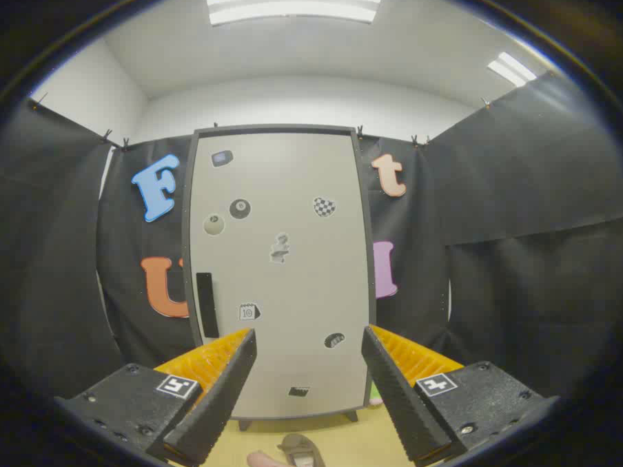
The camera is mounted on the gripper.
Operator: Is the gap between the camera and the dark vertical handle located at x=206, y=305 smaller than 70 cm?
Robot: yes
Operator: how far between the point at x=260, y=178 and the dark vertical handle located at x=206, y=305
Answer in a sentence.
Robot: The point at x=260, y=178 and the dark vertical handle located at x=206, y=305 are 34 cm apart.
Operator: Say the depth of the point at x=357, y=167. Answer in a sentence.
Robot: In camera coordinates, the point at x=357, y=167 has a depth of 52 cm.
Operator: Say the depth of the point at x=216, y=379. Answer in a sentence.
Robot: The point at x=216, y=379 appears at a camera distance of 7 cm.
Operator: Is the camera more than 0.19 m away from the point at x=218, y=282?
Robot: yes
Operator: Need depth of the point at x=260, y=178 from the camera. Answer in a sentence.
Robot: From the viewpoint of this photo, the point at x=260, y=178 is 48 cm away.
